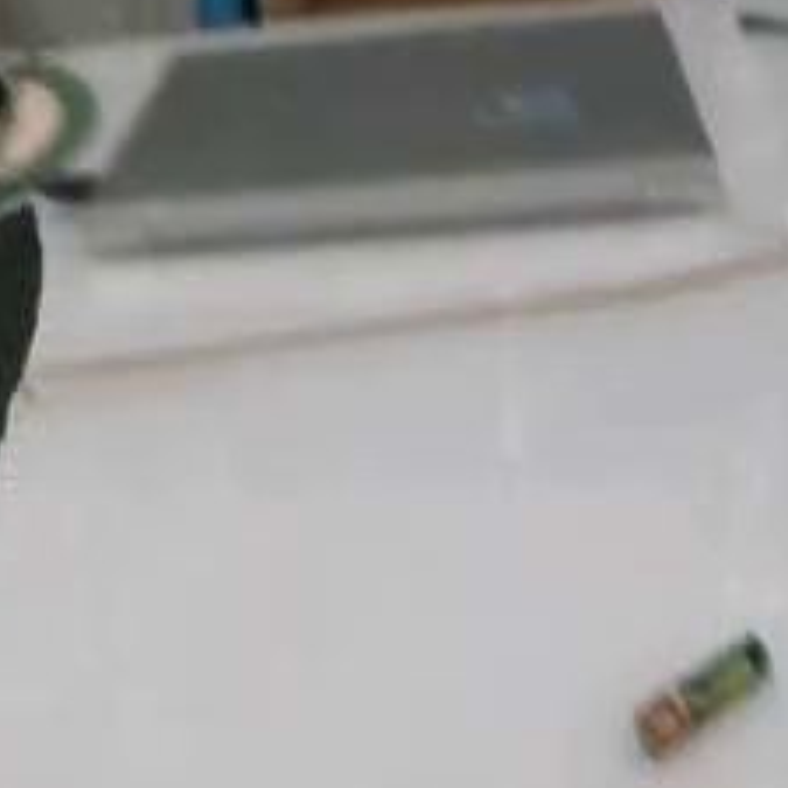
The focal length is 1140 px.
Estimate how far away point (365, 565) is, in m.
0.38
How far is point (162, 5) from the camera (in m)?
2.45
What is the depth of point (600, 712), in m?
0.33
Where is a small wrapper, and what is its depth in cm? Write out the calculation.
Location: (705, 691)
Edges: (637, 743), (764, 645)
Size in the image = √((764 - 637)² + (743 - 645)²) = 160 px
Actual size ≈ 4.6 cm
Depth = focal length · actual size / size in the image = 1140 · 4.6 / 160 = 32.8 cm
